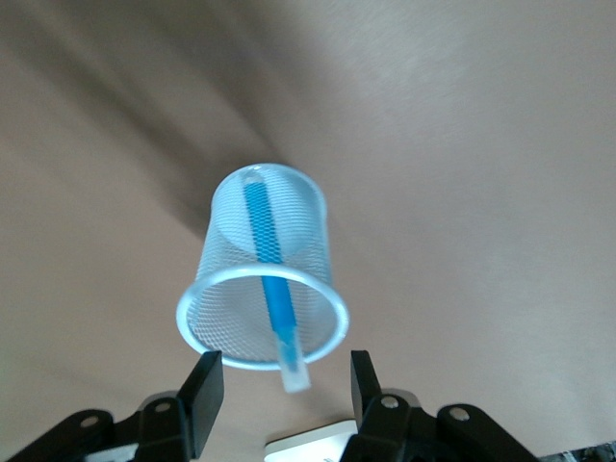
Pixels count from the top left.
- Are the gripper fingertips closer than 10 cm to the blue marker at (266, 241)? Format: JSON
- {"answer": true}
